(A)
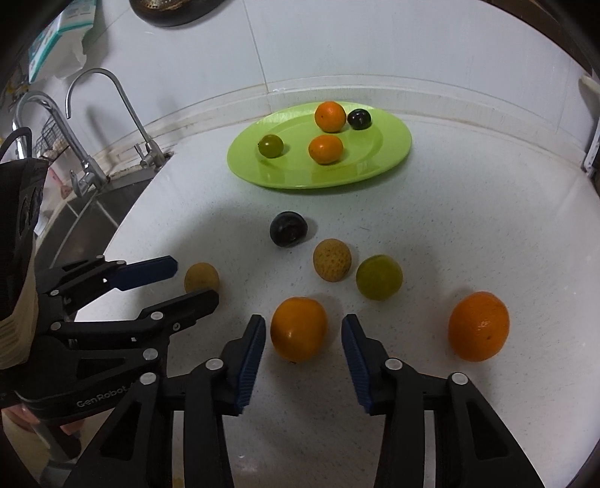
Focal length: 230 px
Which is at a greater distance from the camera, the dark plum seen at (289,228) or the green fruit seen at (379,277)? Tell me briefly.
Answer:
The dark plum is the farther one.
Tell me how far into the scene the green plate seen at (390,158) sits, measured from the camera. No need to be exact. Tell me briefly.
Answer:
The depth is 20 cm.
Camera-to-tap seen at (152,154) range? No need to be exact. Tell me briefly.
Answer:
Depth: 33 cm.
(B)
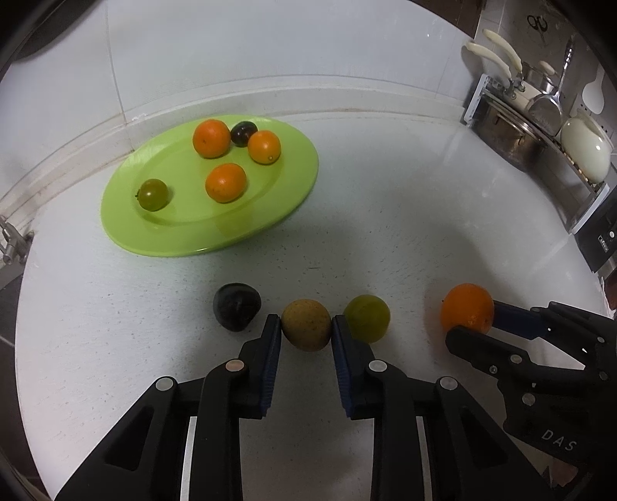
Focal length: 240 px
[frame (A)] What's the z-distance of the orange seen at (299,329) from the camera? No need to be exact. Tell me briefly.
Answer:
The camera is 11 cm from the orange seen at (299,329).
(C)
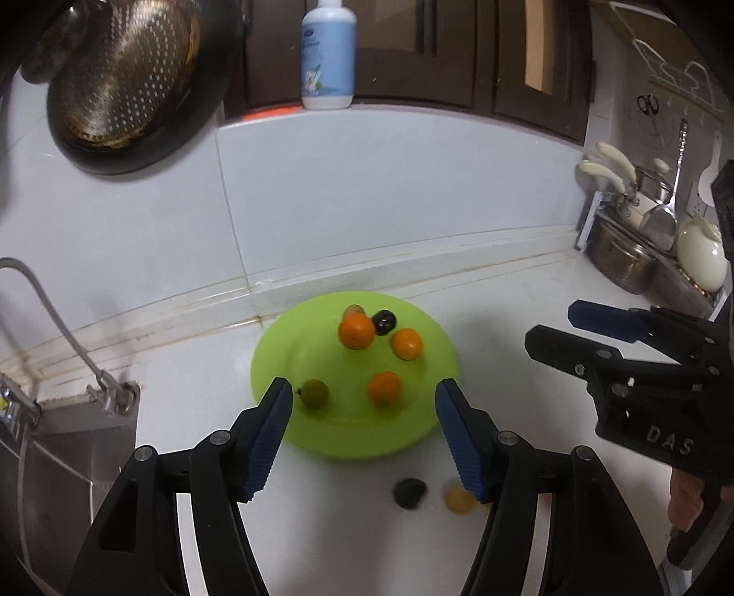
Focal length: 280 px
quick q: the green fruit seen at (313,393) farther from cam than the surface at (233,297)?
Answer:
No.
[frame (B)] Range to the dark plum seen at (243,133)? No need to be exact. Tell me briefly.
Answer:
I'd say 22 cm.
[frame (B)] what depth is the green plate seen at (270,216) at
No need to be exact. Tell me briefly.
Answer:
Somewhere near 16 cm.
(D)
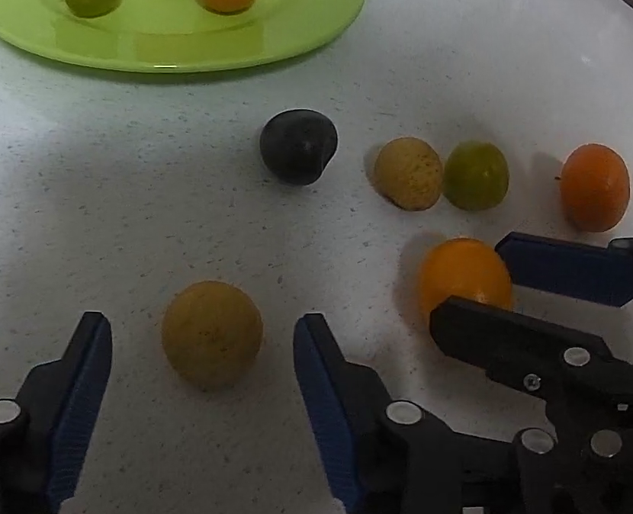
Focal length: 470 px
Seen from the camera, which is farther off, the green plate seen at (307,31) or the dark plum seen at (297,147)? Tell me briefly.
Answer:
It's the green plate.
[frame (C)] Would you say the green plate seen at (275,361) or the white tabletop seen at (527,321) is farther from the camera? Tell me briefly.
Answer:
That's the white tabletop.
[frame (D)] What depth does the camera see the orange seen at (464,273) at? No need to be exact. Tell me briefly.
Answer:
Around 14 cm.
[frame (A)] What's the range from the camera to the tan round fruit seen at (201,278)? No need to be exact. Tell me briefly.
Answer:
15 cm.
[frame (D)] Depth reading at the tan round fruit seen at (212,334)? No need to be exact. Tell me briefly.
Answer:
About 11 cm from the camera.
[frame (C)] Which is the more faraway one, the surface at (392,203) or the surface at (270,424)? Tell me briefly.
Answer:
Farther: the surface at (392,203)
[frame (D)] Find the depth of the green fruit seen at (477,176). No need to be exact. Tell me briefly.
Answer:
I'd say 17 cm.
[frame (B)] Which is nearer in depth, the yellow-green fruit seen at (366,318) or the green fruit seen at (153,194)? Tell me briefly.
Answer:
The yellow-green fruit is nearer.
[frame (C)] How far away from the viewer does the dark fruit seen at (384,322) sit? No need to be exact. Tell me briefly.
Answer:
32 cm.
